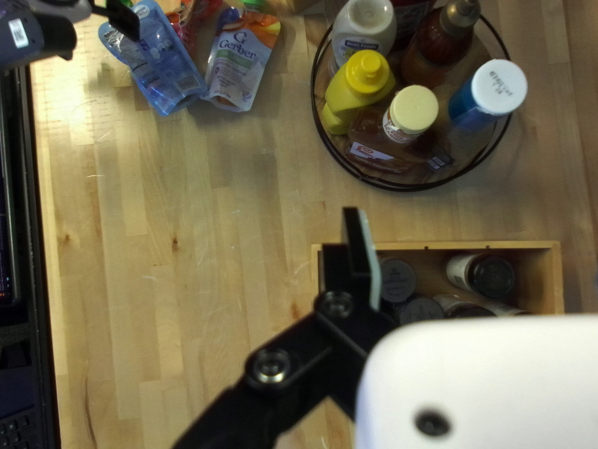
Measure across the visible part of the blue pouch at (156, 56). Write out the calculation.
True span ≈ 6.9 cm
Edge pixels: (131, 72), (181, 42)
Apparent span = sqrt((181 - 131)^2 + (72 - 42)^2) = 58 px
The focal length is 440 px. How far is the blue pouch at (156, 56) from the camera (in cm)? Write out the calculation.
Depth = focal length * true span / apparent span = 440 * 6.9 / 58 = 52.3 cm
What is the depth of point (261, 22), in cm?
54.7
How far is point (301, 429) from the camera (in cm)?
53.9
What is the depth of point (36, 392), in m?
0.54
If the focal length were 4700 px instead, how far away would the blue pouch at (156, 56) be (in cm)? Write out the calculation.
Depth = focal length * true span / apparent span = 4700 * 6.9 / 58 = 559.1 cm
